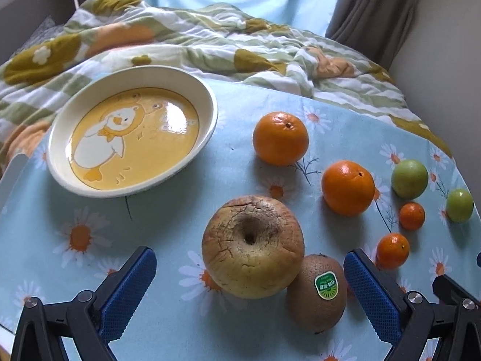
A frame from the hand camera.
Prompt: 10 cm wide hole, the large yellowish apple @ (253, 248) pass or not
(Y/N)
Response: Y

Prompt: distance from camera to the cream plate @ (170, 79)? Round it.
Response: roughly 26 cm

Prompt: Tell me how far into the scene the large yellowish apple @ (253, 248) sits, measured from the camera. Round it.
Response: roughly 13 cm

